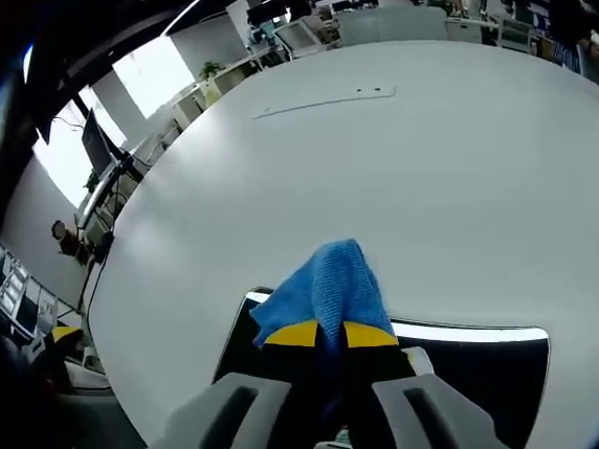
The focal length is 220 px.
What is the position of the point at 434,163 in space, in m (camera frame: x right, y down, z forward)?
(0.132, -0.061, 0.183)

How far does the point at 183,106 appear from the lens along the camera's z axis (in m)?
3.102

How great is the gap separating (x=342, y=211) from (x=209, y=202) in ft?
0.641

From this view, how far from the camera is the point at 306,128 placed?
0.315m

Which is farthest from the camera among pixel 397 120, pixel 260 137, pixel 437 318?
pixel 260 137

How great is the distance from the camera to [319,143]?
27.4cm

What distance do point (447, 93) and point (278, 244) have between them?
1.149ft

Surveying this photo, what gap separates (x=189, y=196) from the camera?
1.110 ft

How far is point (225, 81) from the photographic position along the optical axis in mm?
2751

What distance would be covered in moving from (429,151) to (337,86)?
0.296 meters

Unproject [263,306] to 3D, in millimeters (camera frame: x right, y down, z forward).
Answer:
(-24, 53, 137)

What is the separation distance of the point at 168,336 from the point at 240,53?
5.488 meters

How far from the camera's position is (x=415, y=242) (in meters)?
0.147

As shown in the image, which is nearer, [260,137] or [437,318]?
[437,318]

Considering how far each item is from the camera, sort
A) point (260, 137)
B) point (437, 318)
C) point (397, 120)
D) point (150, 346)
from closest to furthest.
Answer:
1. point (437, 318)
2. point (150, 346)
3. point (397, 120)
4. point (260, 137)

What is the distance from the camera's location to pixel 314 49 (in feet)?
4.477

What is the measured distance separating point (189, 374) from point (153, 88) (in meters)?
4.937

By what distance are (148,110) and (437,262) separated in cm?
486.8

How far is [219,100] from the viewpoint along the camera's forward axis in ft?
2.713

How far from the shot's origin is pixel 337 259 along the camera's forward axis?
12.2cm

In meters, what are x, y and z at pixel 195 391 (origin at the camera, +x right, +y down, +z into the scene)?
(-0.098, 0.149, 0.139)

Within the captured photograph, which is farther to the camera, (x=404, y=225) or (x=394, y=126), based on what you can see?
(x=394, y=126)

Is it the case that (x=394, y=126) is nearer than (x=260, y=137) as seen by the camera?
Yes
